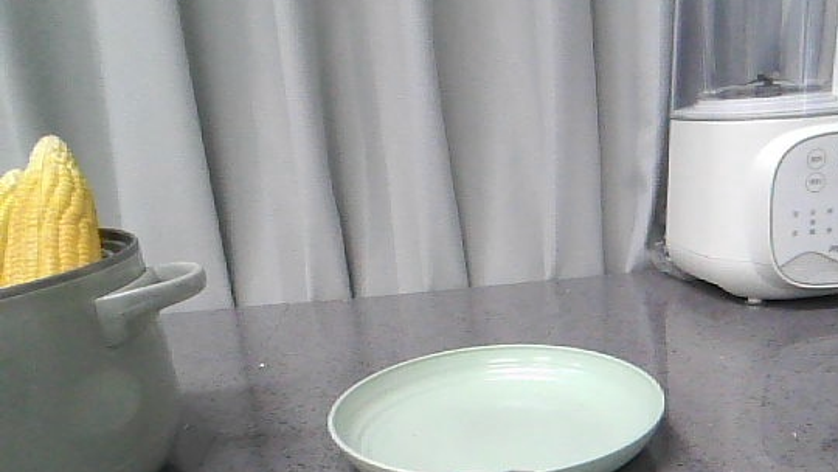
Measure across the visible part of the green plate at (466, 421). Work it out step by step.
Real size ≈ 19.1 cm
Edges: (329, 427), (661, 413)
Size in the image = √((661 - 329)² + (427 - 413)²) = 332 px
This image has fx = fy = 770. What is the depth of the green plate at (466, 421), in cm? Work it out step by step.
Distance = focal length · real size / size in the image = 770 · 19.1 / 332 = 44.3 cm
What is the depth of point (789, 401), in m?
0.509
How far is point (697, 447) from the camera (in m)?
0.454
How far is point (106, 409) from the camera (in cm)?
37.6
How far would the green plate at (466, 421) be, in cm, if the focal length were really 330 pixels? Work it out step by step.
Distance = focal length · real size / size in the image = 330 · 19.1 / 332 = 19.0 cm
